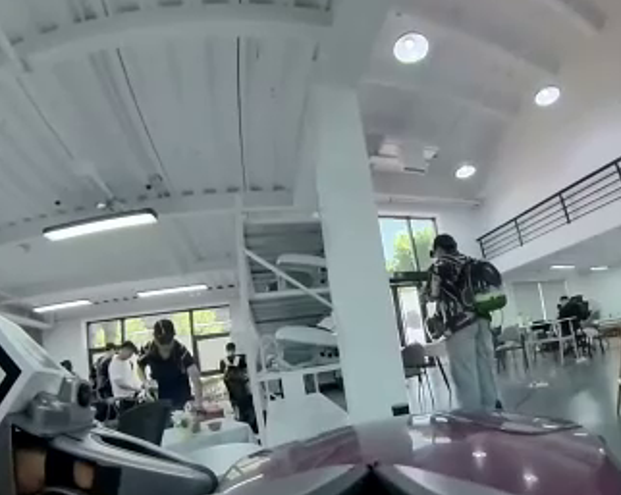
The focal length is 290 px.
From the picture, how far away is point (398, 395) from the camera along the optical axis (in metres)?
1.205

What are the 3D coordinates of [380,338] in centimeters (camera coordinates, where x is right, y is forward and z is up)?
(32.7, 130.5, -42.5)

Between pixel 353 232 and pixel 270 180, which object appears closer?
pixel 353 232

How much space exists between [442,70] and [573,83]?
3062mm

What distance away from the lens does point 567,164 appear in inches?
199.13

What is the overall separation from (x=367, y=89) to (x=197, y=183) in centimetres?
424.3

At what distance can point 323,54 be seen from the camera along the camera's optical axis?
1750mm

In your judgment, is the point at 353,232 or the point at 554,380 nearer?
the point at 353,232

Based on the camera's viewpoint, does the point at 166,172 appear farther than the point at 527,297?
No

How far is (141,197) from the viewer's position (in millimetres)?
3115

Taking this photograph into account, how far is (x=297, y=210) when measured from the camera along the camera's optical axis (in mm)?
3386

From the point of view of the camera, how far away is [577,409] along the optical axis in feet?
4.970

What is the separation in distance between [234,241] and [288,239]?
2.795 m

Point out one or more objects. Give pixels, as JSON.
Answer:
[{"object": "lid", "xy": [513, 459]}]

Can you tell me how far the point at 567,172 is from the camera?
5.071 meters

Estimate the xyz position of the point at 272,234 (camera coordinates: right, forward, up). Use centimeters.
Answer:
(-23.2, 186.4, 8.5)

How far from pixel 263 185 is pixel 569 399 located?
3.834 meters

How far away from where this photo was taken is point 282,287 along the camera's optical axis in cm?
168.7
